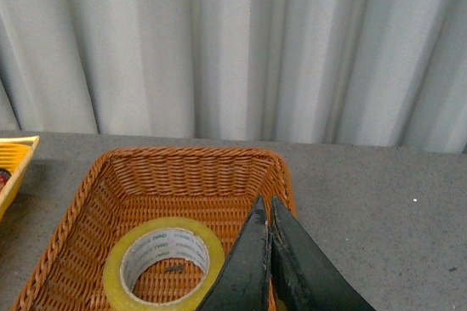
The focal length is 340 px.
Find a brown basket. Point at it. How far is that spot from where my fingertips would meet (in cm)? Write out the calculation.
Where the fingertips would meet: at (257, 204), depth ≈ 10.0 cm
Brown basket: at (133, 187), depth ≈ 45.0 cm
Forward = object depth - fingertip depth = 45.0 - 10.0 = 35.0 cm
Right of the fingertips ≈ -13.8 cm
Down from the fingertips ≈ 5.6 cm
Straight-line distance = √(forward² + right² + down²) = √(35.0² + (-13.8)² + 5.6²) = 38.0 cm
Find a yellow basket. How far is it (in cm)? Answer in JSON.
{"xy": [12, 154], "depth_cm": 46.9}
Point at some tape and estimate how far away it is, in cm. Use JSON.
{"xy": [159, 239], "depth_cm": 34.4}
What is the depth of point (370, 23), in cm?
51.1
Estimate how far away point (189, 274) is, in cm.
35.9
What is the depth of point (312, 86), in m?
0.538
